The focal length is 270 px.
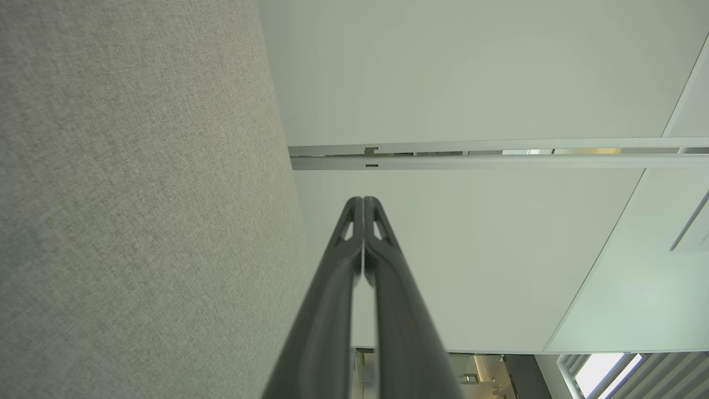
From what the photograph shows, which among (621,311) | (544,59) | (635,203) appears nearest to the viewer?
(544,59)

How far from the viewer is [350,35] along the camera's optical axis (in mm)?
594

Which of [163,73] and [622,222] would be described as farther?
[622,222]

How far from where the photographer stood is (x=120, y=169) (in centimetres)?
15.1

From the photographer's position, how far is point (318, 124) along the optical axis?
2.300ft

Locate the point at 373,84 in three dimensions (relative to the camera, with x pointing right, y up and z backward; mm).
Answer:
(42, 249, -640)

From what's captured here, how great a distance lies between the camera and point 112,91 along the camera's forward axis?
0.15m

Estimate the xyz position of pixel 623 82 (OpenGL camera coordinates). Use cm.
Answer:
(61.7, 24.5, -59.2)

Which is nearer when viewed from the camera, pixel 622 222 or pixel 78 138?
pixel 78 138

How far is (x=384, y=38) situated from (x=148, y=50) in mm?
526

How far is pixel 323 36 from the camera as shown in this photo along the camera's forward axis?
0.60 m

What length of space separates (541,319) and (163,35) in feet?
4.20

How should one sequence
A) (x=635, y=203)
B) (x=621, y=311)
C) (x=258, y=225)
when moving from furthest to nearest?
(x=621, y=311) → (x=635, y=203) → (x=258, y=225)

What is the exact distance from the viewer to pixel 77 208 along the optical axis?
12.9cm

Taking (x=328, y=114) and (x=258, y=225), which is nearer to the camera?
(x=258, y=225)

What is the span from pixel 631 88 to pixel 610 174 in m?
0.22

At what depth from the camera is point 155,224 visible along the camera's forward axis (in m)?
0.17

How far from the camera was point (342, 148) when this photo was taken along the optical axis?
0.73 meters

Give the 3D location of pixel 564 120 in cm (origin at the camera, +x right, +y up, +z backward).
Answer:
(50.9, 16.6, -64.2)

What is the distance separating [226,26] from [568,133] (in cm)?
76.7

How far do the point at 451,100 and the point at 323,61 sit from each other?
1.045 feet

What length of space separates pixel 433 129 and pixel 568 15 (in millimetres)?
357

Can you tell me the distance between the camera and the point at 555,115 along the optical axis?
0.64 meters
